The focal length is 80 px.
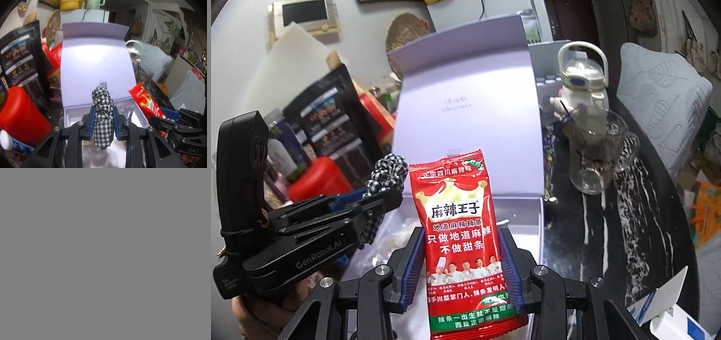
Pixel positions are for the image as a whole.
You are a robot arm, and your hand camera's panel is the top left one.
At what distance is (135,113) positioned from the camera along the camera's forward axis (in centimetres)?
25.1

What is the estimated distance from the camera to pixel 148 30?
124.5 cm

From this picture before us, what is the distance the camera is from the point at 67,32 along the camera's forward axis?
190 mm

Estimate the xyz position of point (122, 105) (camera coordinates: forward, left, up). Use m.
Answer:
(0.247, -0.063, -0.061)

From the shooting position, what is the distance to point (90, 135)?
0.067 m

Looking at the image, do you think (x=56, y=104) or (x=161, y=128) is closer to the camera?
(x=161, y=128)

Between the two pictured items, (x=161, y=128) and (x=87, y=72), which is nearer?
(x=161, y=128)

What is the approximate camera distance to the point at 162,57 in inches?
16.21

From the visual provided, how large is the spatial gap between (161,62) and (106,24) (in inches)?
17.20

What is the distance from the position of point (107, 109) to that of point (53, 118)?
0.207 metres

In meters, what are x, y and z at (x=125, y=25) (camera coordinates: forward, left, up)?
(2.287, -0.848, 2.382)

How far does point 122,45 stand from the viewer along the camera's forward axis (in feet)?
0.825

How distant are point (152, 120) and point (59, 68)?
0.237 metres

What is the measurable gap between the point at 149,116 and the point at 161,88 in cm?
148.3

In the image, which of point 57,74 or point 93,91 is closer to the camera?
point 93,91

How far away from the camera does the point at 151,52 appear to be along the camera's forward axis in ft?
1.719

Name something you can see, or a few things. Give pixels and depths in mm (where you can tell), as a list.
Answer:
- red canister (22,116)
- black-and-white checkered fabric scrunchie (103,103): 105 mm
- open pale-lilac box (72,113): 199 mm
- packet (147,102): 116 mm
- box lid (95,60): 217 mm
- black printed bag (22,58)

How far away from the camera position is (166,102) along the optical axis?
1.022 feet
